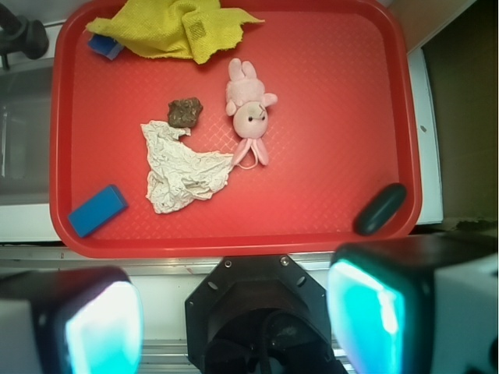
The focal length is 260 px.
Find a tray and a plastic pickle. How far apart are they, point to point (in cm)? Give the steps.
Tray: at (235, 248), depth: about 27.7 cm
Plastic pickle: at (380, 209), depth: about 28.0 cm
Gap in the image plane: about 16.6 cm
Depth gap = 28.0 - 27.7 = 0.3 cm
Distance = sqrt(gap in the image plane^2 + depth gap^2) = sqrt(16.6^2 + 0.3^2) = 16.6 cm
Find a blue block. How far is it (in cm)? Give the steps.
Location: (97, 211)
Edges: (89, 199), (106, 222)
Size in pixels = sqrt((106 - 89)^2 + (222 - 199)^2) = 29 px
Physical size: about 3.2 cm
Depth = focal length * physical size / size in pixels = 260 * 3.2 / 29 = 28.7 cm
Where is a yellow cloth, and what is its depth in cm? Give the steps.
Location: (175, 26)
Edges: (90, 32), (242, 32)
Size in pixels = 242 - 90 = 152 px
Physical size: about 17.1 cm
Depth = focal length * physical size / size in pixels = 260 * 17.1 / 152 = 29.2 cm
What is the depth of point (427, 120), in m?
0.31
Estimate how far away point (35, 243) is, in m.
0.30
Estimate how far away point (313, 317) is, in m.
0.27
